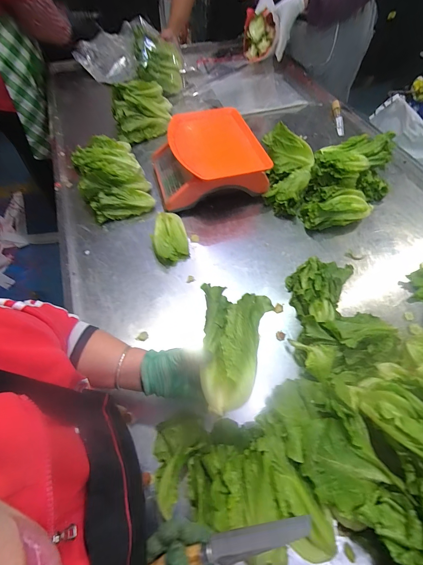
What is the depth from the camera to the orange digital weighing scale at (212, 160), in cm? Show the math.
Opposite edges: (156, 181), (270, 157)
Real span parallel to the image plane ≈ 32.9 cm
Apparent span = sqrt((270 - 156)^2 + (181 - 157)^2) = 116 px
Focal length ≈ 270 px
Depth = focal length * real span / apparent span = 270 * 32.9 / 116 = 76.6 cm
